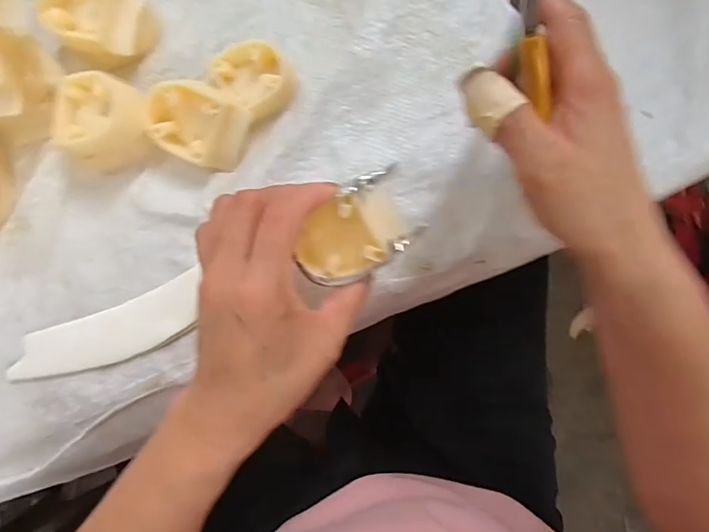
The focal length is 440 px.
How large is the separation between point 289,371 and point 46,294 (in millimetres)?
198

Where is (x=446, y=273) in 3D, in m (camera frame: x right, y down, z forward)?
(0.062, 0.004, 0.293)

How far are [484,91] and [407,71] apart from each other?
12.7 centimetres

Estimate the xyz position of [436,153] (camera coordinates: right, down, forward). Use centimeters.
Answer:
(5.5, -7.6, 29.0)

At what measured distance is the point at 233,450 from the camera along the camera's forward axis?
210 mm

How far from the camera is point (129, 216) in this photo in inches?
11.61

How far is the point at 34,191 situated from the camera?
0.978ft

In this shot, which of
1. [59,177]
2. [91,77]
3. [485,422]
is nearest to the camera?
[91,77]

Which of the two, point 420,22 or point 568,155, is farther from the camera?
point 420,22

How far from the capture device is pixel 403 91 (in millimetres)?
298

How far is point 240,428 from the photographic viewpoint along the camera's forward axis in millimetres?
205

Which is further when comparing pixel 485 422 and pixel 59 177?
pixel 485 422

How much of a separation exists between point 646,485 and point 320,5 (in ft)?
1.208

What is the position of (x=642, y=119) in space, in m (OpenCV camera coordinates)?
(0.194, -0.099, 0.289)

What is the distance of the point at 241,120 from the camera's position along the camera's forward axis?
0.929 feet

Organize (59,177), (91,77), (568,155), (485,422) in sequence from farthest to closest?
(485,422), (59,177), (91,77), (568,155)

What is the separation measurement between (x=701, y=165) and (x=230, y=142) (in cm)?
30.6

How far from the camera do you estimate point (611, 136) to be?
18.0cm

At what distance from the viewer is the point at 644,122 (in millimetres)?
289

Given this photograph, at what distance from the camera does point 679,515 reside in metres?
0.240

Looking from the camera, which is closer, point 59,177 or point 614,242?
point 614,242

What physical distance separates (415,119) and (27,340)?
0.292m

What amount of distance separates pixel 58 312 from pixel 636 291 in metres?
0.338
